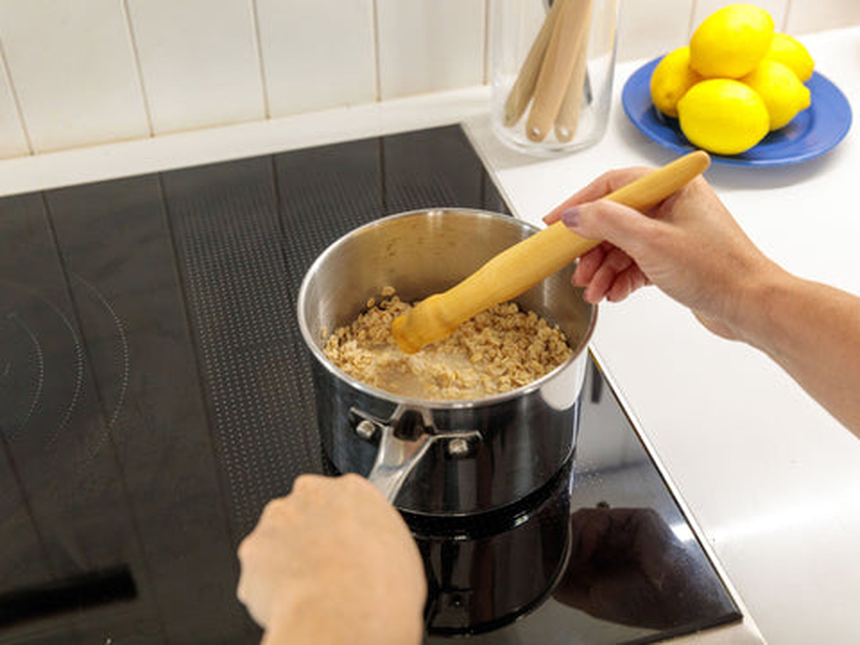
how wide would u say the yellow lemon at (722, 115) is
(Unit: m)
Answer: About 0.060 m across.
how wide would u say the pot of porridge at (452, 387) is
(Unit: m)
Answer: About 0.204 m across.
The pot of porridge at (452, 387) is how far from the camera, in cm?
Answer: The pot of porridge at (452, 387) sits about 100.4 cm away.
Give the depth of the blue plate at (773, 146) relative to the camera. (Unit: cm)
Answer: 123.6 cm or so.
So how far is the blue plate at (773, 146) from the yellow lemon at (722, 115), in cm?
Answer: Roughly 7.2 cm.
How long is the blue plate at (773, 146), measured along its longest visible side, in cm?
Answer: Looks like 19.0 cm.
